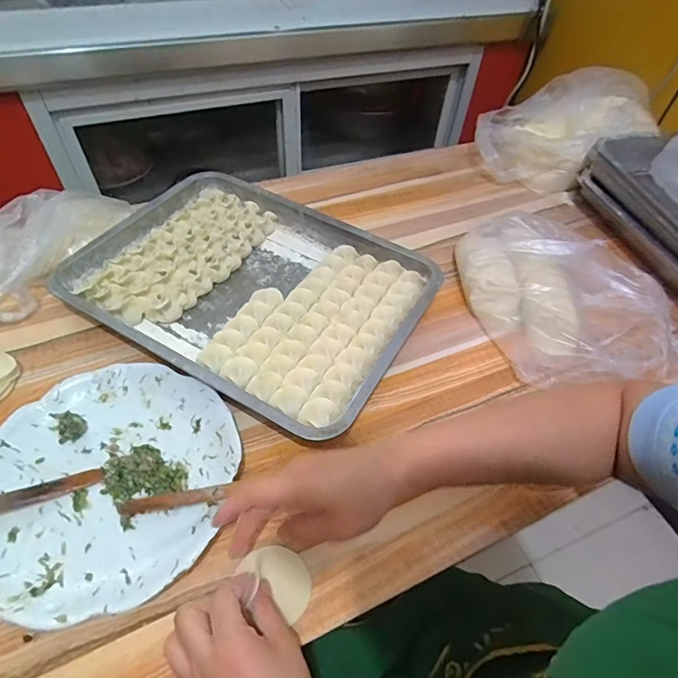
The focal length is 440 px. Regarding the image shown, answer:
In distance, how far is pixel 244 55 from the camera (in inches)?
33.54

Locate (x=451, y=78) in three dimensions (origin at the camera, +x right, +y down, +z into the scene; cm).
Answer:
(27.0, -62.4, 104.5)

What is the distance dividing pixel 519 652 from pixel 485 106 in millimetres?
1227

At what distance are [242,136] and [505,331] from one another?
34.27 inches

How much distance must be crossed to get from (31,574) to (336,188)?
1.956 ft

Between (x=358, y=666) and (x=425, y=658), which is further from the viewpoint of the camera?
(x=358, y=666)

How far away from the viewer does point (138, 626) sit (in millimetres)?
328

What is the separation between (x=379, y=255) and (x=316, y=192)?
0.183m

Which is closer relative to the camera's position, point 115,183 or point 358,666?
point 358,666

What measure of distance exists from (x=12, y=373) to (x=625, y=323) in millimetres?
680

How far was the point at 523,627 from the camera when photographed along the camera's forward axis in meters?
0.431

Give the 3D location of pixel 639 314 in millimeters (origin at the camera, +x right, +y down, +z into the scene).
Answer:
(358, -29, 520)

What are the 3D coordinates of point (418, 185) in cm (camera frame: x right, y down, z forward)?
(13.1, -25.3, 72.0)

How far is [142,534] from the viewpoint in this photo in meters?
0.357

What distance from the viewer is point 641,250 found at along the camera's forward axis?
2.063 feet

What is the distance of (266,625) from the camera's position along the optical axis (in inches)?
12.03

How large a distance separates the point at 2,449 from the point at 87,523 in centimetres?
10.7

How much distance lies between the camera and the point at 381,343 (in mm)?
486

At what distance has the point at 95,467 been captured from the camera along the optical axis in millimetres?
388

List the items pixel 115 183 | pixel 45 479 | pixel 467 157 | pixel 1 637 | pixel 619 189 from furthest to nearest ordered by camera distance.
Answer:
pixel 115 183
pixel 467 157
pixel 619 189
pixel 45 479
pixel 1 637

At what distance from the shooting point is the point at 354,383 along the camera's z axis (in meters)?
0.450

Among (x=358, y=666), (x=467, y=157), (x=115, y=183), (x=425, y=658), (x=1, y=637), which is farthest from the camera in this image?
(x=115, y=183)

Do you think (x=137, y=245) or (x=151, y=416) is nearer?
(x=151, y=416)
